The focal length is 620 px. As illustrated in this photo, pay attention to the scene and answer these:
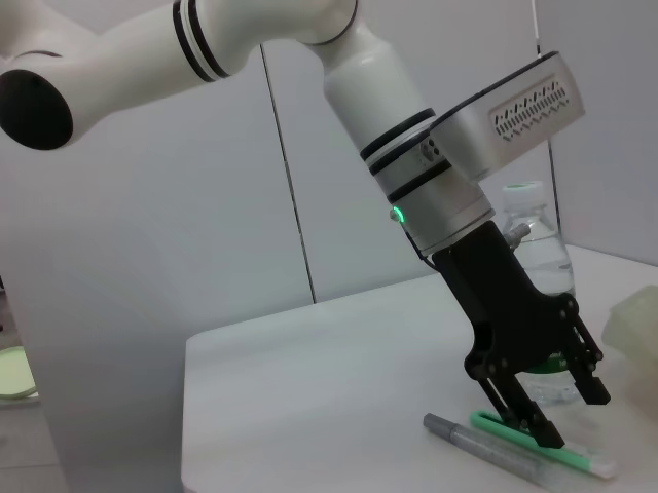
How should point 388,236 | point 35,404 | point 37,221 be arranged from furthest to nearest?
point 35,404, point 388,236, point 37,221

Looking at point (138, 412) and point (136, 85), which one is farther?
point (138, 412)

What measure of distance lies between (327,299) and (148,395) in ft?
0.942

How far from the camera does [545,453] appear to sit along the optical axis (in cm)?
43.0

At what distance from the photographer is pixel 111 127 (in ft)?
2.705

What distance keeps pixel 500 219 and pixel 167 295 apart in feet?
1.656

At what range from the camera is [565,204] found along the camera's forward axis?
95.3cm

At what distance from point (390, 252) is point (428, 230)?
0.523m

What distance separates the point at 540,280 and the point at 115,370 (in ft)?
2.026

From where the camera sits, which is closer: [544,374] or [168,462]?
[544,374]

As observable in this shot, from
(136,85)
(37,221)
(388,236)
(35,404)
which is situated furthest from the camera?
(35,404)

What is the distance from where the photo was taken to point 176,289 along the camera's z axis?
0.871 m

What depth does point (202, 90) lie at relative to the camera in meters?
0.843

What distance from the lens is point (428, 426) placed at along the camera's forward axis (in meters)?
0.489

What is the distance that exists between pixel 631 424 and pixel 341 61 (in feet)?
1.089

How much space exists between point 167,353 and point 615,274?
60.5cm

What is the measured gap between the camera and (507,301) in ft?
1.330

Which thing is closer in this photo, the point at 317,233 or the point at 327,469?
the point at 327,469

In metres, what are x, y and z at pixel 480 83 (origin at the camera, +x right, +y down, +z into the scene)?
(0.213, -0.242, 0.920)

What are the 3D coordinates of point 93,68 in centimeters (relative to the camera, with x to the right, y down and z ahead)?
(-17.2, -12.8, 44.6)

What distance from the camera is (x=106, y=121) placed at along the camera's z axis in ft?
2.695

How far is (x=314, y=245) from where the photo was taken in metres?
0.914

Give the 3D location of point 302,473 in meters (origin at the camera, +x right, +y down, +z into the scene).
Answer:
(-0.025, 0.170, 0.471)
